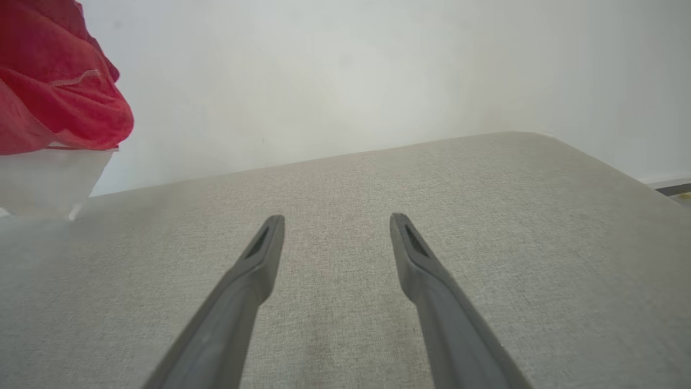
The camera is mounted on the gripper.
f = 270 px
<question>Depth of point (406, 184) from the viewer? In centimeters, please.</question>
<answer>30.1 cm</answer>
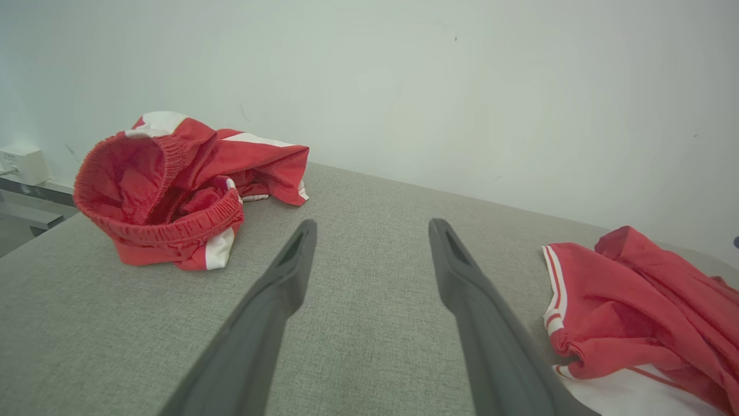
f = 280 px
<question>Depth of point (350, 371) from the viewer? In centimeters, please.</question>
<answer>18.7 cm</answer>
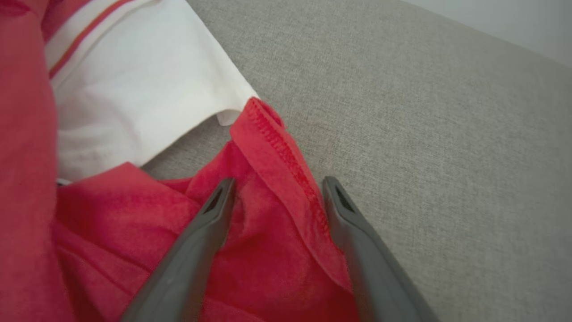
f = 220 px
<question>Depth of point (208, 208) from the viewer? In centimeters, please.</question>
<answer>8.9 cm</answer>
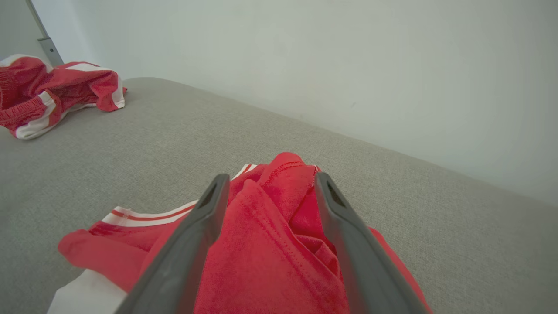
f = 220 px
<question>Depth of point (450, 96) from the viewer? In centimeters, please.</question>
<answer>37.6 cm</answer>
